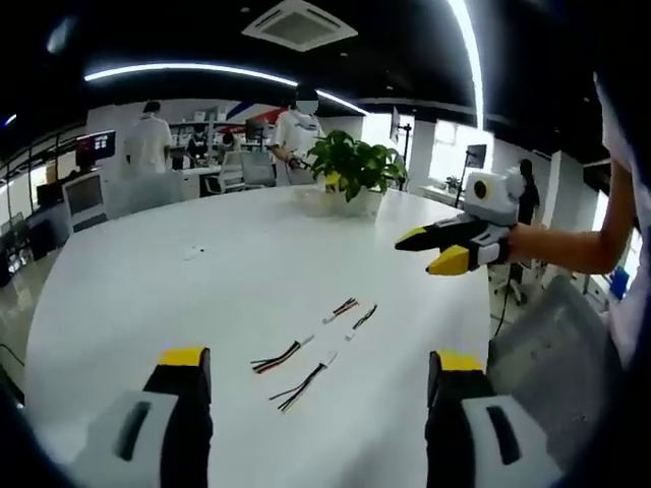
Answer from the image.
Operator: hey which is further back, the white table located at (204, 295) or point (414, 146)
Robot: I think point (414, 146).
